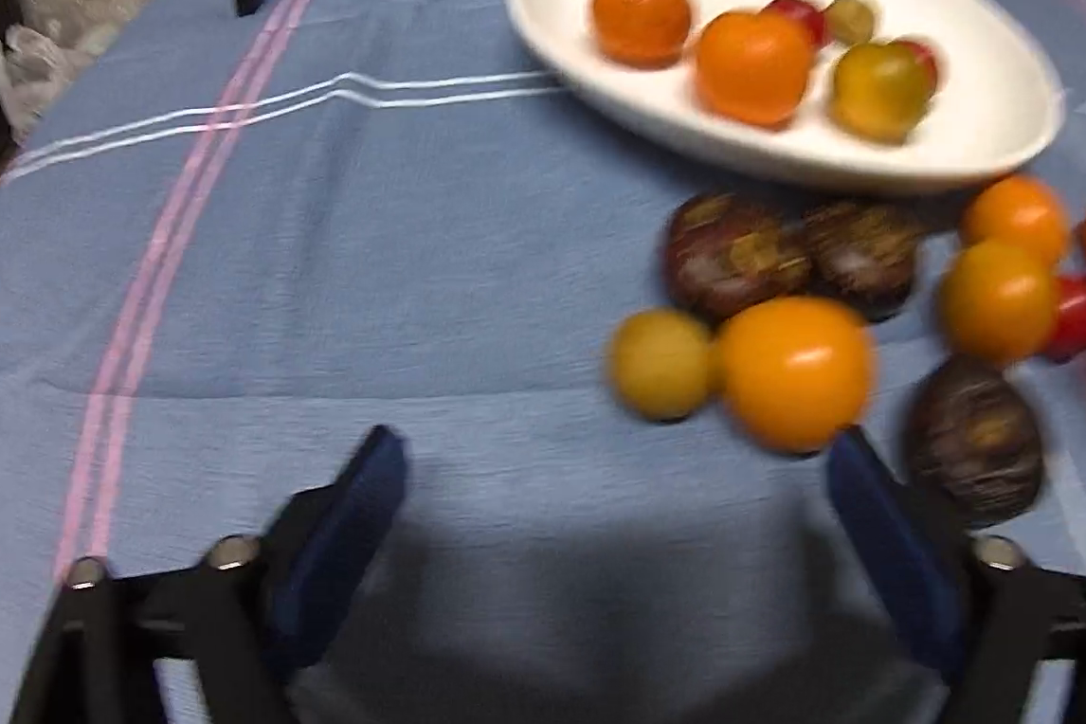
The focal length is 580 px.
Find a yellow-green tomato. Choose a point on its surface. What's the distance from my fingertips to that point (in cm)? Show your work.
Where the fingertips would meet: at (613, 430), depth: about 13.1 cm
Yellow-green tomato: at (661, 358), depth: about 13.0 cm
Ahead = object depth - fingertip depth = 13.0 - 13.1 = -0.1 cm
Right of the fingertips: about 1.1 cm
Down from the fingertips: about -1.7 cm
Total distance = sqrt(ahead^2 + right^2 + down^2) = sqrt((-0.1)^2 + 1.1^2 + (-1.7)^2) = 2.0 cm
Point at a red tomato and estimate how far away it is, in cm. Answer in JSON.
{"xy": [1083, 298], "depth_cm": 14.2}
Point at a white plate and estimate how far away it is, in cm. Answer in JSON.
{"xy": [999, 110], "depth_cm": 21.8}
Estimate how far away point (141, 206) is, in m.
0.178
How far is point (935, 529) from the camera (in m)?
0.074
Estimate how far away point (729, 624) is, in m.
0.109
